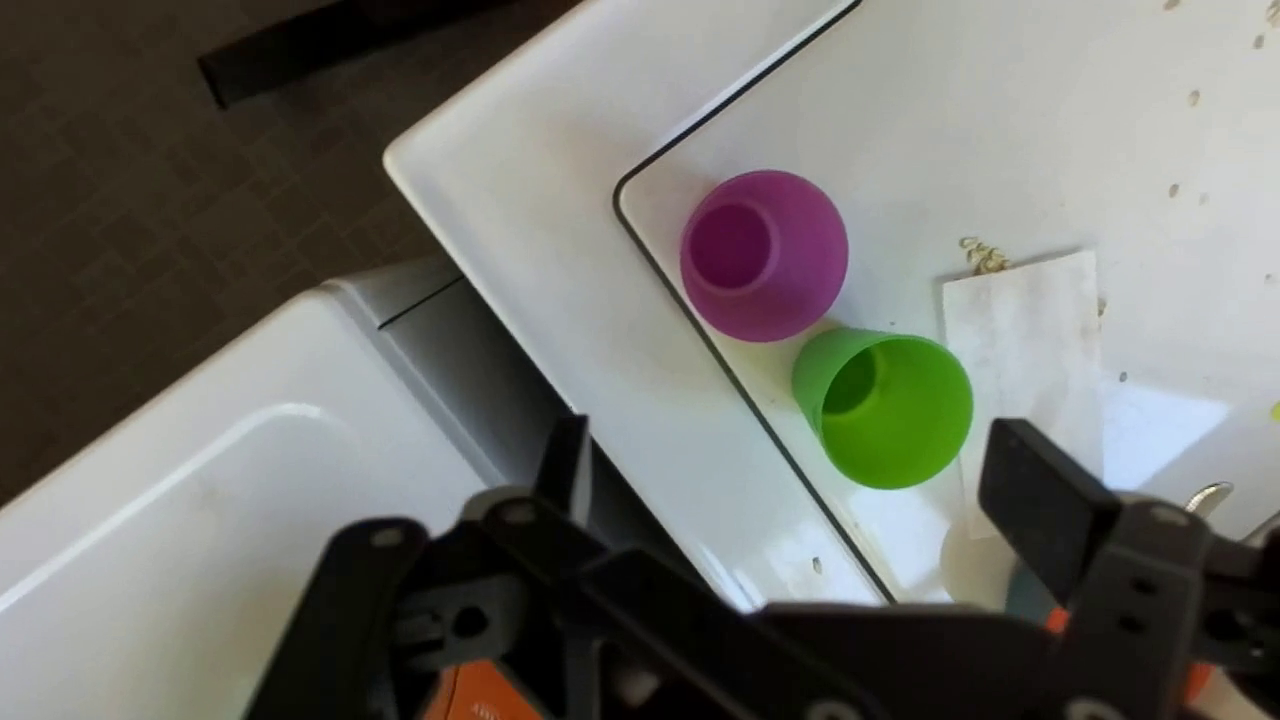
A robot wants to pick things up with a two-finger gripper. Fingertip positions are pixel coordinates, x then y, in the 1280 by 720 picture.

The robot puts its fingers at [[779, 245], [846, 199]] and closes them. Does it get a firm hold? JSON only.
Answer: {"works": true}

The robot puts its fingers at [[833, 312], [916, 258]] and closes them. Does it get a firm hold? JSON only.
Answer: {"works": false, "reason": "finger_hits_object"}

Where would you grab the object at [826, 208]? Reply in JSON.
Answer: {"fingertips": [[752, 349], [779, 164]]}

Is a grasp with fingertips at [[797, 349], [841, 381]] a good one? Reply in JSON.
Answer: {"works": true}

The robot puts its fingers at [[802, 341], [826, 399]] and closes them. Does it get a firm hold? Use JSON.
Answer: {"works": false, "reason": "slips"}

